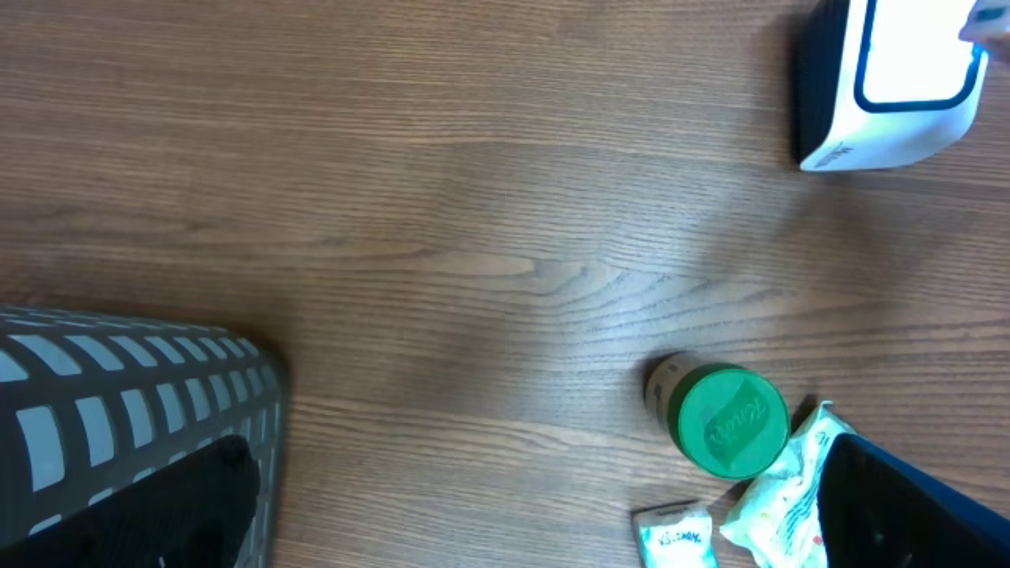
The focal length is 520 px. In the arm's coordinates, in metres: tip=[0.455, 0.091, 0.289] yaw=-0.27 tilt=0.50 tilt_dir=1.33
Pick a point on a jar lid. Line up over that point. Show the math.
Jar lid: pixel (731, 418)
Where the gripper would land: (510, 347)
Gap right in the image ≈ 0.130 m
Gap up in the image ≈ -0.035 m
Image right, in the arm's axes = (cos(yaw), sin(yaw)) = (cos(-0.27), sin(-0.27)) = (0.964, -0.267)
Image up, in the arm's axes = (-sin(yaw), cos(yaw)) = (0.267, 0.964)
Move = gap right * image right + gap up * image up = 0.130 * (0.964, -0.267) + (-0.035) * (0.267, 0.964) = (0.116, -0.068) m
Target = tip + move = (0.455, 0.091) + (0.116, -0.068) = (0.571, 0.023) m
Length of the move = sqrt(0.116^2 + (-0.068)^2) = 0.134 m
Lined up to begin with (within 0.02 m)? 0.134 >= 0.02, so no
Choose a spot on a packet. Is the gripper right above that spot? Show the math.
Packet: pixel (674, 526)
Where the gripper would land: (510, 347)
Gap right in the image ≈ 0.114 m
Gap up in the image ≈ -0.121 m
Image right, in the arm's axes = (cos(yaw), sin(yaw)) = (cos(-0.27), sin(-0.27)) = (0.964, -0.267)
Image up, in the arm's axes = (-sin(yaw), cos(yaw)) = (0.267, 0.964)
Move = gap right * image right + gap up * image up = 0.114 * (0.964, -0.267) + (-0.121) * (0.267, 0.964) = (0.078, -0.147) m
Target = tip + move = (0.455, 0.091) + (0.078, -0.147) = (0.533, -0.056) m
Length of the move = sqrt(0.078^2 + (-0.147)^2) = 0.166 m
Lined up (within 0.02 m)? 0.166 >= 0.02, so no
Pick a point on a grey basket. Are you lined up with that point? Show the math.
Grey basket: pixel (128, 388)
Where the gripper would land: (510, 347)
Gap right in the image ≈ -0.149 m
Gap up in the image ≈ -0.004 m
Image right, in the arm's axes = (cos(yaw), sin(yaw)) = (cos(-0.27), sin(-0.27)) = (0.964, -0.267)
Image up, in the arm's axes = (-sin(yaw), cos(yaw)) = (0.267, 0.964)
Move = gap right * image right + gap up * image up = -0.149 * (0.964, -0.267) + (-0.004) * (0.267, 0.964) = (-0.145, 0.036) m
Target = tip + move = (0.455, 0.091) + (-0.145, 0.036) = (0.310, 0.127) m
Length of the move = sqrt((-0.145)^2 + 0.036^2) = 0.149 m
Lined up (within 0.02 m)? 0.149 >= 0.02, so no
